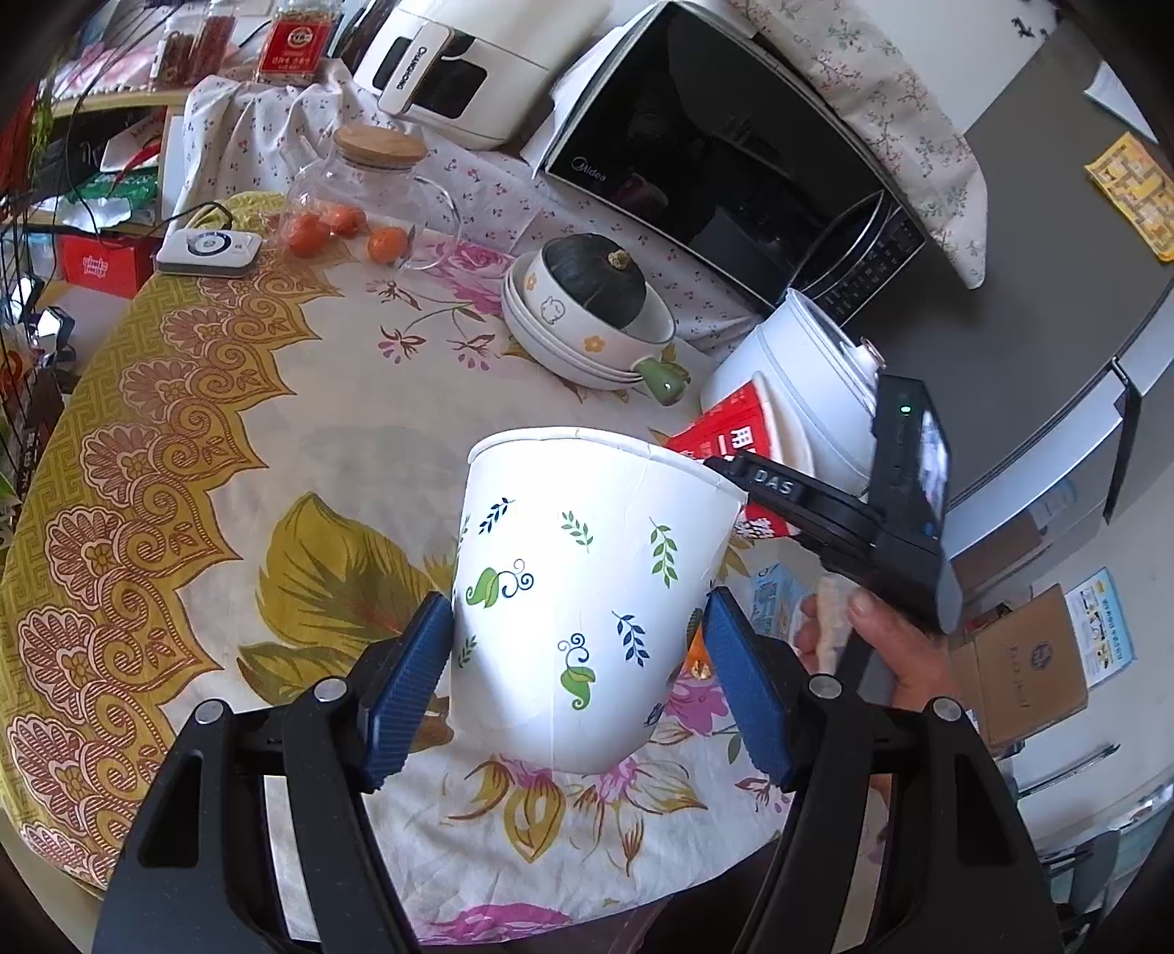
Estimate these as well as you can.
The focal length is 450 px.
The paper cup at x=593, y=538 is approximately 0.062 m in width.
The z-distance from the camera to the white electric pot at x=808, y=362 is 0.379 m.
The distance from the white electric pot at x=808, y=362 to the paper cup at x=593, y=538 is 0.374 m.
